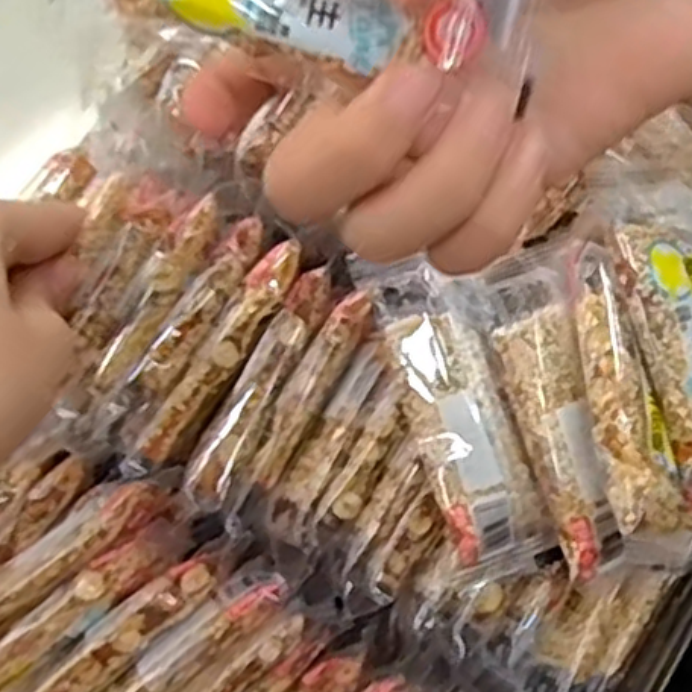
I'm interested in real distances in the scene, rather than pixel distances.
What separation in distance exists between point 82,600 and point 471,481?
0.409 ft

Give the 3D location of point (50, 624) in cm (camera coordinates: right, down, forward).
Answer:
(-9.1, 8.6, 28.3)

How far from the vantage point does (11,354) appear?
0.217 m

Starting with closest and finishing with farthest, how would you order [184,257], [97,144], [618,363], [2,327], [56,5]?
[2,327], [618,363], [184,257], [97,144], [56,5]

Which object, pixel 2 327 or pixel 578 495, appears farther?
pixel 578 495

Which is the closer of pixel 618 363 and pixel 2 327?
pixel 2 327

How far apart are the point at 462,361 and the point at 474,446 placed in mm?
27

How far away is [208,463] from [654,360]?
140mm

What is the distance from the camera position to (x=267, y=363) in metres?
0.305

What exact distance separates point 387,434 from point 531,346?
55 millimetres

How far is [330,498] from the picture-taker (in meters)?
0.297

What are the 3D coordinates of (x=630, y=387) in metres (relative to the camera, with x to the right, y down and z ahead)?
(0.084, 0.012, 0.270)

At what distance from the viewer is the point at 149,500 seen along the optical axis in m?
0.298

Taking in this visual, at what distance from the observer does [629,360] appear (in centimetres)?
27.2

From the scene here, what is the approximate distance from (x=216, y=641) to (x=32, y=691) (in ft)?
0.192

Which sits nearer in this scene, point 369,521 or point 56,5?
point 369,521

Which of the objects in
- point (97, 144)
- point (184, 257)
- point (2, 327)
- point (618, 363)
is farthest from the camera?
point (97, 144)

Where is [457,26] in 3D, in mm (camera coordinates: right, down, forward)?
(24, -69, 201)

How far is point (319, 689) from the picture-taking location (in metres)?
0.281

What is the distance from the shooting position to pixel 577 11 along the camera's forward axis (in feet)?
0.688

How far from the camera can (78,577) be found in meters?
0.284

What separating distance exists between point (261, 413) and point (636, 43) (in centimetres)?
15.9

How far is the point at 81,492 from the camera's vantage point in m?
0.332
